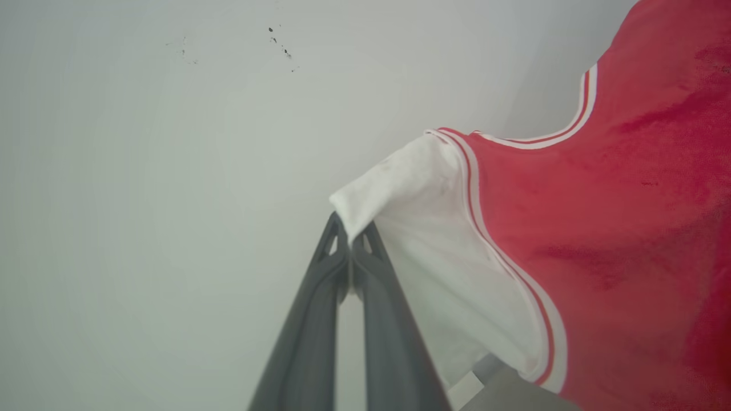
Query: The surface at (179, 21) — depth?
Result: 302 mm
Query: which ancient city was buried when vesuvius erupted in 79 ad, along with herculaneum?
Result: pompeii
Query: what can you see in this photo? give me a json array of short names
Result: ["red and white garment", "grey gripper jaws", "pale surface with dark specks", "grey and white object at the bottom edge"]
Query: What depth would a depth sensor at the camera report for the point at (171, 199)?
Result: 335 mm
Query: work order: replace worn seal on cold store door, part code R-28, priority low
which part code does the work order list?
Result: the part code listed is R-28.
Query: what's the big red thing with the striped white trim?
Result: a piece of clothing, maybe a sports jersey
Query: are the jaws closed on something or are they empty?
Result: they're closed on a white corner of the fabric.
